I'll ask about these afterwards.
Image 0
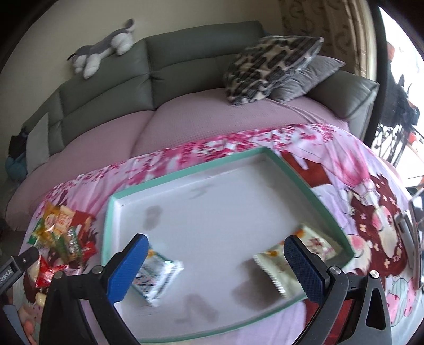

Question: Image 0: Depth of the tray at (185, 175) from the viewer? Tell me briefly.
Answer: Depth: 26.8 cm.

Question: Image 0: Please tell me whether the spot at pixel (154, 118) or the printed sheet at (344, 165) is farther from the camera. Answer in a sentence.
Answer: The spot at pixel (154, 118) is the more distant one.

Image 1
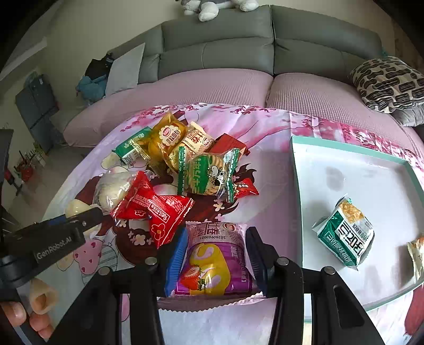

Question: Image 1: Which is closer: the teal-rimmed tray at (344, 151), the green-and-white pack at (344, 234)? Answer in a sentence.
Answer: I'd say the green-and-white pack.

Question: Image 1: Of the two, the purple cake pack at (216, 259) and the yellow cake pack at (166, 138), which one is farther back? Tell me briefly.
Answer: The yellow cake pack.

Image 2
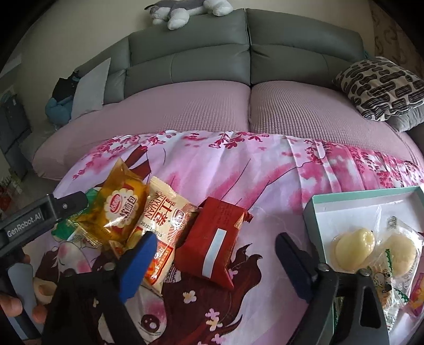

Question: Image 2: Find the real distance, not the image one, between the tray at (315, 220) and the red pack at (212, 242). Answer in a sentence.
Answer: It's about 9.4 cm.

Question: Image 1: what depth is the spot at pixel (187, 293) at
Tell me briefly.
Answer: Somewhere near 8.0 cm.

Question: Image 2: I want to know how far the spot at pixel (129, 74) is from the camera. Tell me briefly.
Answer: 76.6 cm from the camera.

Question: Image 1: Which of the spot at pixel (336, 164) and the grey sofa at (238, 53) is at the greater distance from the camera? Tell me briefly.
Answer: Looks like the grey sofa at (238, 53).

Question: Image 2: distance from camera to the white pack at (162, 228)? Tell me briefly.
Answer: About 13.5 cm.

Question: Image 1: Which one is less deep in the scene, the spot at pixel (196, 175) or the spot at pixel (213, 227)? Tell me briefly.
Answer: Closer: the spot at pixel (213, 227)

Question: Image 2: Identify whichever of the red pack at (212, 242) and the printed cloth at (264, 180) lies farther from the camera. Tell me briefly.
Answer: The printed cloth, by depth.

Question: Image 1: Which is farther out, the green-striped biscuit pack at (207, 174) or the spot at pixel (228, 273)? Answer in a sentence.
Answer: The green-striped biscuit pack at (207, 174) lies farther out.

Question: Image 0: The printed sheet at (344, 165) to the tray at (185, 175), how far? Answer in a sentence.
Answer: That's roughly 31.6 cm.

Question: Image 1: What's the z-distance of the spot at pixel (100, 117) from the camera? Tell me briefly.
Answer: Depth: 67.2 cm.

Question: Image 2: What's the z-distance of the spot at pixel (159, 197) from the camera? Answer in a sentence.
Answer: That's 14.7 cm.

